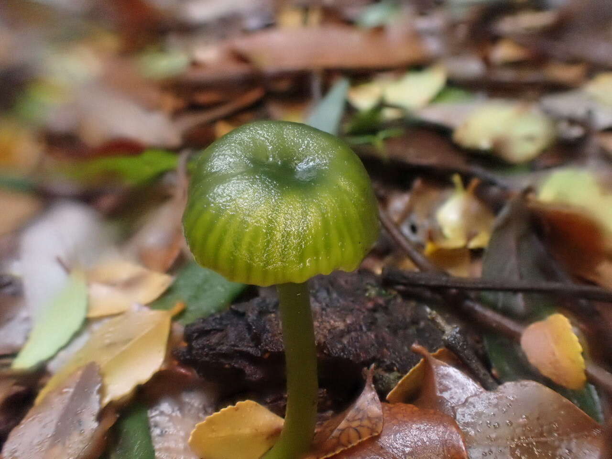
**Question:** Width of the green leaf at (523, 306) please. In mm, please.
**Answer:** 9

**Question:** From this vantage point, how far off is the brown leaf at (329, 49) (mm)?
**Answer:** 138

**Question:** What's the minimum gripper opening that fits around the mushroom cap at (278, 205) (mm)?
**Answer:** 16

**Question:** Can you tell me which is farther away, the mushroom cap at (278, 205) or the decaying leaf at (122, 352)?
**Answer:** decaying leaf

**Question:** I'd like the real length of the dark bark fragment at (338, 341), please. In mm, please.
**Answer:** 28

